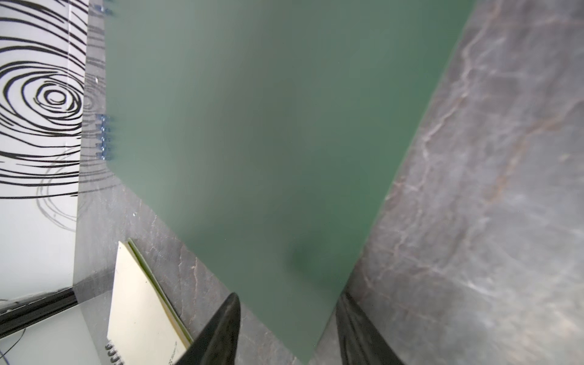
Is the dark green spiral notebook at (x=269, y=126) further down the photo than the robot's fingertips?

no

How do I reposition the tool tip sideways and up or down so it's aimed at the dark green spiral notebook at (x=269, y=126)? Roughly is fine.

11 millimetres left, 65 millimetres up

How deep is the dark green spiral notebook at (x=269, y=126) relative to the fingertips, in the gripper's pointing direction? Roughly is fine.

47 millimetres

